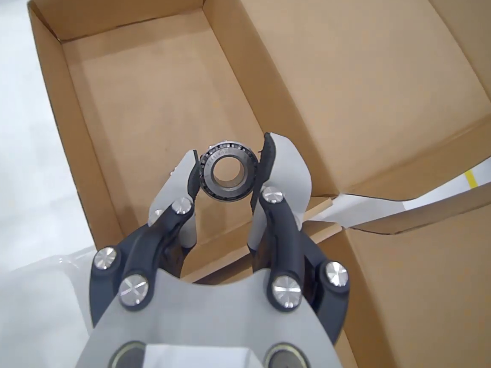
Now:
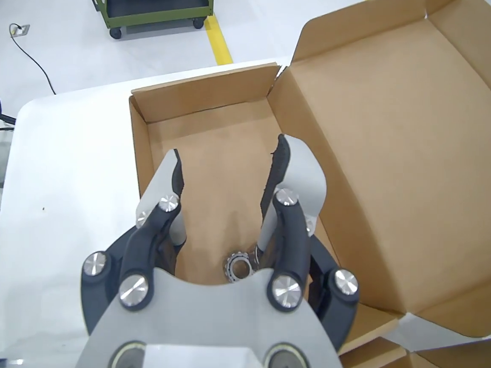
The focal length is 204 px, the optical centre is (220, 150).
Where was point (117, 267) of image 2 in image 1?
on the gripper
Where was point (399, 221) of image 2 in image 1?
[330, 113]
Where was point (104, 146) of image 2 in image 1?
[13, 75]
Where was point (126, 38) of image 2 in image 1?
out of view
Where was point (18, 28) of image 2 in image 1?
out of view
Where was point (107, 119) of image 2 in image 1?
[13, 43]
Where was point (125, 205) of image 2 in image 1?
[49, 136]
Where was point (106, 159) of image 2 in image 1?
[17, 88]
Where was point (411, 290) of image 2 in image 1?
[342, 173]
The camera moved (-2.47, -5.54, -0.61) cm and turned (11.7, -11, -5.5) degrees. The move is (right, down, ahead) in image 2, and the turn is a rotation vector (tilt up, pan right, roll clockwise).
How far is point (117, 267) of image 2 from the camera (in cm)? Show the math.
Same point in image 1: it moves with the camera, so can't triangulate
Depth ~ 7.2 cm
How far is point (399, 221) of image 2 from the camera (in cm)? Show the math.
Same point in image 1: (330, 113)
Lens distortion: too large to triangulate
Depth ~ 18.6 cm
